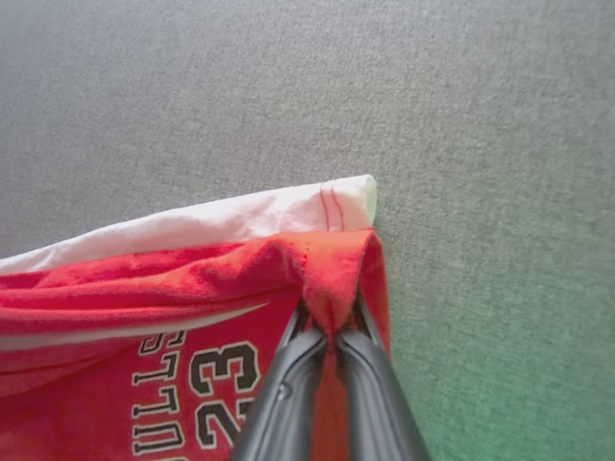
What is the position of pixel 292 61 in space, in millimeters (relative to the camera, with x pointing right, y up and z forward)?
(-7, 84, 176)

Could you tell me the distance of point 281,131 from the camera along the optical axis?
16.8 cm

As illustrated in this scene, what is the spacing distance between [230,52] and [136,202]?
0.342 feet

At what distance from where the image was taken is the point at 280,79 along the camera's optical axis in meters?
0.177

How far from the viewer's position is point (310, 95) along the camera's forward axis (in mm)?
164

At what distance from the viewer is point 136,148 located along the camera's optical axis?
8.84 inches

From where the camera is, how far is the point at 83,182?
0.241m

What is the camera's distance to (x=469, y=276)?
0.357 feet

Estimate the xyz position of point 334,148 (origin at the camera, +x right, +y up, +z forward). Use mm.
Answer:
(12, 35, 148)

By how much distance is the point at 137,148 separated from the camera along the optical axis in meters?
0.224

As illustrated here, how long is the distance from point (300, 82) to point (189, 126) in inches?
2.95

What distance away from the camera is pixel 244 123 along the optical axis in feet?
0.598

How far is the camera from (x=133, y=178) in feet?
0.717

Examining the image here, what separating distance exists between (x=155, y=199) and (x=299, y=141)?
98 millimetres

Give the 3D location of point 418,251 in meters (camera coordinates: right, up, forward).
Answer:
(0.039, -0.007, 0.118)
